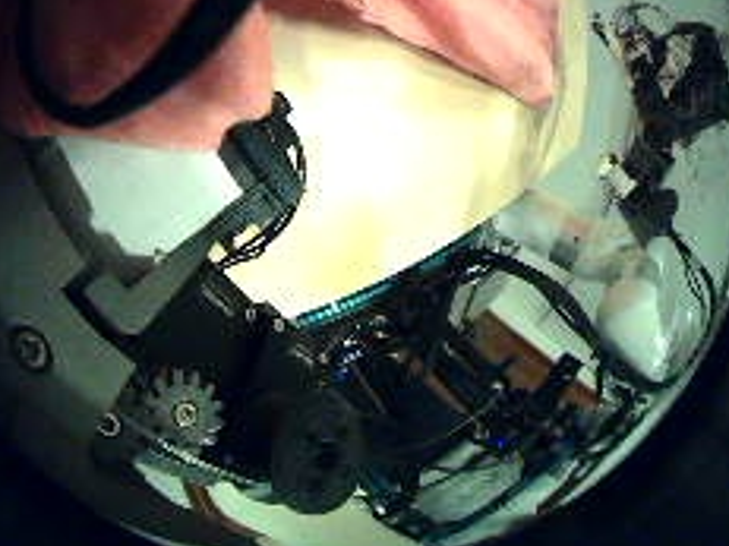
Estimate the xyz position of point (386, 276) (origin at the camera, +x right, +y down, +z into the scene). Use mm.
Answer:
(20, 3, 237)

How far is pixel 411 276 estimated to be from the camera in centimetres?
36.5

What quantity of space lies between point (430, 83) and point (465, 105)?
0.05 m

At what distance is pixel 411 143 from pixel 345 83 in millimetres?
68

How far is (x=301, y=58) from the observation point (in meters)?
0.08

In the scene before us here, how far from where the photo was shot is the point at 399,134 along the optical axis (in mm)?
137

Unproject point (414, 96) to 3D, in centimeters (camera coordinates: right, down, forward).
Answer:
(3.7, -10.7, 12.3)

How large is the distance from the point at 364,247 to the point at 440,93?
5.08 inches

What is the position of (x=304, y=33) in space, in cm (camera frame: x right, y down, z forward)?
(-2.6, -10.5, 6.7)

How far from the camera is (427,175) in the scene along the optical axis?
178mm

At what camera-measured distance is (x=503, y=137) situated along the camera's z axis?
0.21 m

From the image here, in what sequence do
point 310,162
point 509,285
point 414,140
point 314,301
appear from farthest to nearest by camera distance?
1. point 509,285
2. point 314,301
3. point 414,140
4. point 310,162

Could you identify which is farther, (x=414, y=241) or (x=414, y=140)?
(x=414, y=241)

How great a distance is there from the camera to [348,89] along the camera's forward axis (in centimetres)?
9.9

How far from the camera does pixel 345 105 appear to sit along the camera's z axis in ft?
0.34

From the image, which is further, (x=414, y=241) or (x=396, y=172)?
(x=414, y=241)

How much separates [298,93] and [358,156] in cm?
5.5

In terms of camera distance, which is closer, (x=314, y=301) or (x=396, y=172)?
(x=396, y=172)

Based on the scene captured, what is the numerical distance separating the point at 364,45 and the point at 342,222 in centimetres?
11.3

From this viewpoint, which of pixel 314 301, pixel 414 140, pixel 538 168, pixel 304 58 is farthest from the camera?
pixel 538 168

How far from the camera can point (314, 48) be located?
0.07 m

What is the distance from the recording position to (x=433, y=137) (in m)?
0.16
